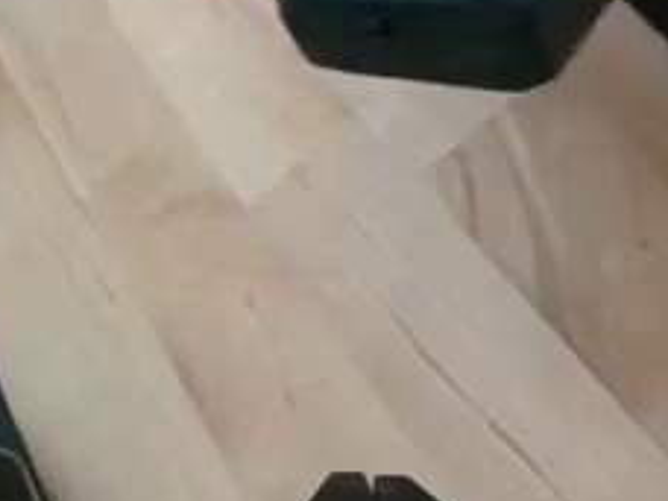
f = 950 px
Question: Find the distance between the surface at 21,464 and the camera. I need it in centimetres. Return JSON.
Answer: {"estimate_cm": 28.8}

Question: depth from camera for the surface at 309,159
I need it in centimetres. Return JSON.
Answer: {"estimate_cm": 30.0}

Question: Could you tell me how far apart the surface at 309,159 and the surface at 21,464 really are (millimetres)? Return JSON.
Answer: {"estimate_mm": 131}

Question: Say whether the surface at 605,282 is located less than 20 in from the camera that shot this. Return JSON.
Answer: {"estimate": true}

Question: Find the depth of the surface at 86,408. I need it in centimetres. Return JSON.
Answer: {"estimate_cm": 29.7}

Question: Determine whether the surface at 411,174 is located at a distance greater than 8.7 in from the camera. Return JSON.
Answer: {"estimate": true}

